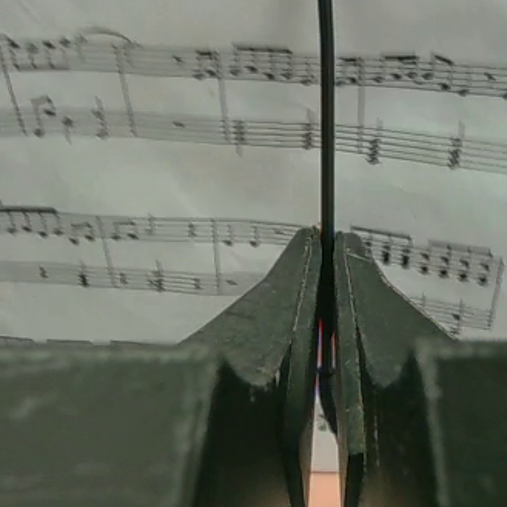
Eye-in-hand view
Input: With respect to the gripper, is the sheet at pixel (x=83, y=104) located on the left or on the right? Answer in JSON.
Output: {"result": "left"}
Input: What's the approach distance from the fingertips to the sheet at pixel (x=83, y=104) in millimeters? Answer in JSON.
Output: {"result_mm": 41}
